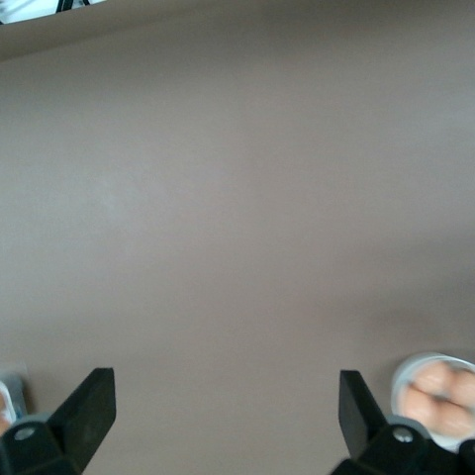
Left/right offset of the brown egg at [456, 423] with respect to the end effector?
Looks like 25.0 centimetres right.
wrist camera: gripper needs up or down to point at the brown egg at [456, 423]?
The answer is down.
Would the hand remain short of the brown egg at [456, 423] following a 20 centimetres forward move along its axis?
Yep
